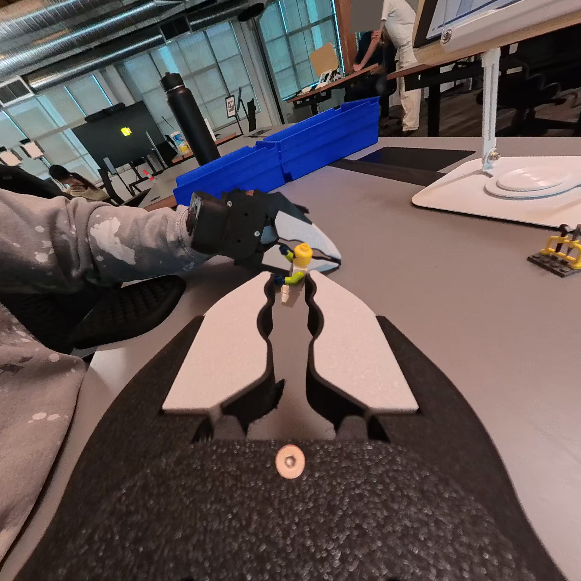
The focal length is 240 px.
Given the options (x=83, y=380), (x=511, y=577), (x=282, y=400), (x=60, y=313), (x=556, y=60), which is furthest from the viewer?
(x=556, y=60)

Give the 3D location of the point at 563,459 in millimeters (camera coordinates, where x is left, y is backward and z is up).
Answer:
(-138, -123, -86)

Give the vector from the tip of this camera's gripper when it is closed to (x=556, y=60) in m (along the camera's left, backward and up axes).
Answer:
(-1.208, -0.961, 1.034)

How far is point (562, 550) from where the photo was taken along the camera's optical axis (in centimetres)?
10.4

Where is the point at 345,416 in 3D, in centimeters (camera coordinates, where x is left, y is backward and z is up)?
(-1.5, -6.8, -3.5)

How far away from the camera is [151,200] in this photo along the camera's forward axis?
0.806 metres

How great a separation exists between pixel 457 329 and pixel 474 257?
0.097 m

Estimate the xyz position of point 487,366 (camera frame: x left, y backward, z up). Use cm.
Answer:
(-13.5, -16.7, -5.2)

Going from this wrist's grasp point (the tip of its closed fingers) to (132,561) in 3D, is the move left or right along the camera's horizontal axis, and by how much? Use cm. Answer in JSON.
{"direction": "left", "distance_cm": 2.5}

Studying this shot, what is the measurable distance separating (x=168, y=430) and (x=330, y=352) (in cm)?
4.9

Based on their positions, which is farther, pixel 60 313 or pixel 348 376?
pixel 60 313

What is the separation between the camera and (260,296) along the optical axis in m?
0.106

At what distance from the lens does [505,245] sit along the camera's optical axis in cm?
24.4

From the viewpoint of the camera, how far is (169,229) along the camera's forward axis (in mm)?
338

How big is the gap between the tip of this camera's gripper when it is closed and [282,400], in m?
0.111

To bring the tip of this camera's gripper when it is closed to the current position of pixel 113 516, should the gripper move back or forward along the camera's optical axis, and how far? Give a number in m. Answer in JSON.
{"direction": "back", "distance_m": 0.102}

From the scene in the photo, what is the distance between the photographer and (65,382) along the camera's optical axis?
0.278 meters

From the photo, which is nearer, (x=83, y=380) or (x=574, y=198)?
(x=574, y=198)

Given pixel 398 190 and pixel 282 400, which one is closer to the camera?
pixel 282 400

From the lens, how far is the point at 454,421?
0.060m

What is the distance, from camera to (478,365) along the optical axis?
0.557 feet

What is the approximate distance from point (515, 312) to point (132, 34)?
23.952 feet

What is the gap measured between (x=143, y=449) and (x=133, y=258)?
1.203ft

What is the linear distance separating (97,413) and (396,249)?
1.235ft

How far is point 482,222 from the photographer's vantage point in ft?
0.924

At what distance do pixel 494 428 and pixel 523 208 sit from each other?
256 millimetres

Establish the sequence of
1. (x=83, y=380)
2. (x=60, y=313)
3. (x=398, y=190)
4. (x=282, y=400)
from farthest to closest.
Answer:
(x=60, y=313)
(x=398, y=190)
(x=83, y=380)
(x=282, y=400)
